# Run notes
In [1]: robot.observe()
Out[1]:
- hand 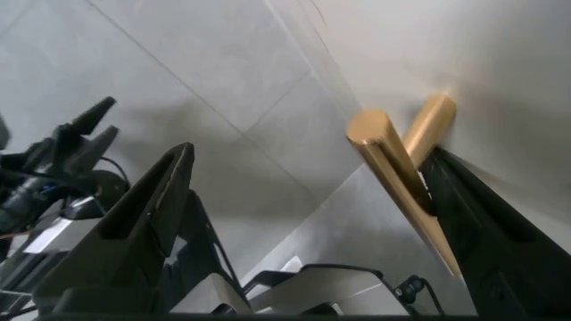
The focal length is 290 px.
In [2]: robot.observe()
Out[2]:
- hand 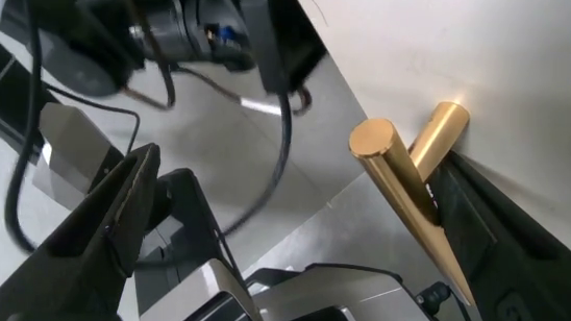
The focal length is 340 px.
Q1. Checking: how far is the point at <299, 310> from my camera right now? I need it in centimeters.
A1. Approx. 67.8 centimeters.

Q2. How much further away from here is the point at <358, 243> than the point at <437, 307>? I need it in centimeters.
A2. Approx. 27.4 centimeters.

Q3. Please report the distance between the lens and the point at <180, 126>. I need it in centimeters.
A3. Approx. 64.7 centimeters.

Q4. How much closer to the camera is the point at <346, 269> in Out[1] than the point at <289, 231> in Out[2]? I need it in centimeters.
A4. 29.3 centimeters.

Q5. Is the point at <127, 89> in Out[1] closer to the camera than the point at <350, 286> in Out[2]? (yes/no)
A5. Yes.

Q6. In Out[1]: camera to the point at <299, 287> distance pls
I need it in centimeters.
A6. Approx. 68.9 centimeters.

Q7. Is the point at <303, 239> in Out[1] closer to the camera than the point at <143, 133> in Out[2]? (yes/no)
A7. No.

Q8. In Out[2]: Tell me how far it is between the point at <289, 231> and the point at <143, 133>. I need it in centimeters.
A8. Approx. 47.3 centimeters.

